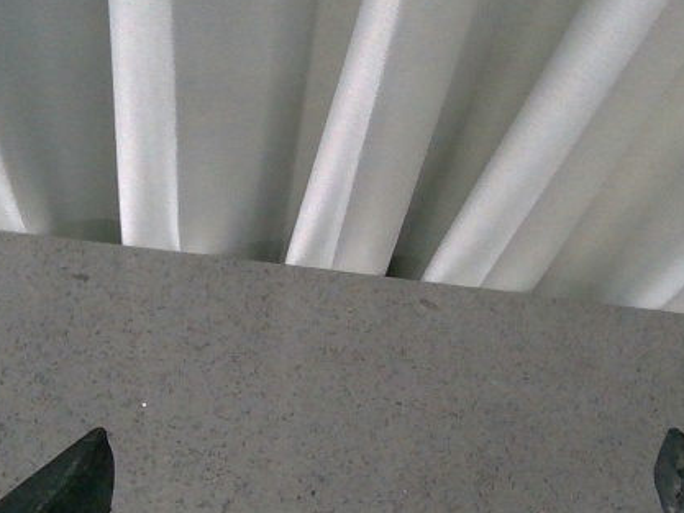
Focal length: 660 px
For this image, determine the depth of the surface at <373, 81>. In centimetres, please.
42.5 cm
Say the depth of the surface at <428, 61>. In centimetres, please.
42.1 cm
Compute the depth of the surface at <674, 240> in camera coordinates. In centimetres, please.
55.4 cm
